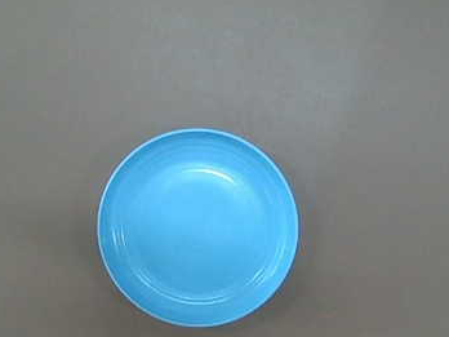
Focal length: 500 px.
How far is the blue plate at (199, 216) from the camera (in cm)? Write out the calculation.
Real size ~ 19.5 cm
Edges: (98, 227), (297, 227)
Apparent size = 297 - 98 = 199 px
Distance from the camera = focal length * real size / apparent size = 500 * 19.5 / 199 = 49.0 cm
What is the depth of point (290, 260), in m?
0.492
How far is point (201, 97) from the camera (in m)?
0.492
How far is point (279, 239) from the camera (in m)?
0.499
